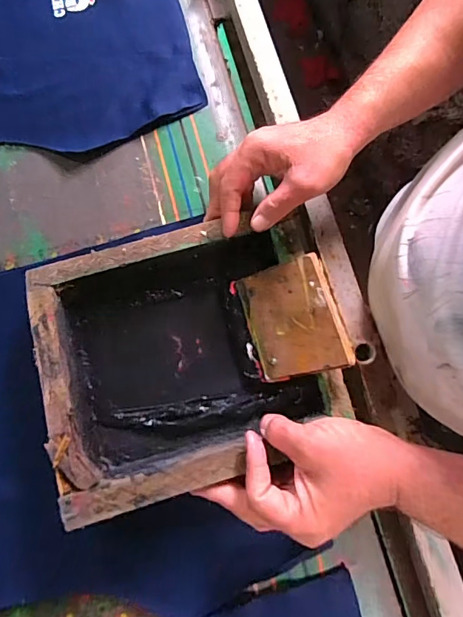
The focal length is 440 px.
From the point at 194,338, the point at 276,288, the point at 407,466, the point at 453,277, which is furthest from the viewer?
the point at 194,338

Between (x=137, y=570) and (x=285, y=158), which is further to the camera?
(x=137, y=570)

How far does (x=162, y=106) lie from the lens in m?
0.473

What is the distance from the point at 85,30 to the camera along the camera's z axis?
48.7cm

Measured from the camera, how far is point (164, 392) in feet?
1.531

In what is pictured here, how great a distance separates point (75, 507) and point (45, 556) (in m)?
0.096

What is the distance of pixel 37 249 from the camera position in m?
0.483

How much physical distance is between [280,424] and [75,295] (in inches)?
9.27

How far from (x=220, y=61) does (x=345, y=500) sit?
47.5 centimetres

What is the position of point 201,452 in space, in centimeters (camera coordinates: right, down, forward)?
(-2.7, 11.7, 42.6)

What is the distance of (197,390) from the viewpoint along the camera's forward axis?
46.7 cm

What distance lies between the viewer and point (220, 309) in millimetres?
472

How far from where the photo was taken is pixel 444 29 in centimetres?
33.8

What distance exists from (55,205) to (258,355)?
282 millimetres

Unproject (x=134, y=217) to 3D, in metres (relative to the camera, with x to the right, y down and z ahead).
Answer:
(-0.110, -0.109, 0.482)

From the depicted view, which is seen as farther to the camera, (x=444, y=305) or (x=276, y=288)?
(x=276, y=288)

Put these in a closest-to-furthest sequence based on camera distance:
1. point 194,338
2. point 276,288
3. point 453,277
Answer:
point 453,277 < point 276,288 < point 194,338

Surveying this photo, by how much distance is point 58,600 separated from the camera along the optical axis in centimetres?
47.5

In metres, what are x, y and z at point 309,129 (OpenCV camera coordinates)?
(0.069, -0.163, 0.362)

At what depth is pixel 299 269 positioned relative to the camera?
406mm

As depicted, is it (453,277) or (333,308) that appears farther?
(333,308)

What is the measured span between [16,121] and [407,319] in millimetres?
477

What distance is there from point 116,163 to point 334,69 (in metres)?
1.213
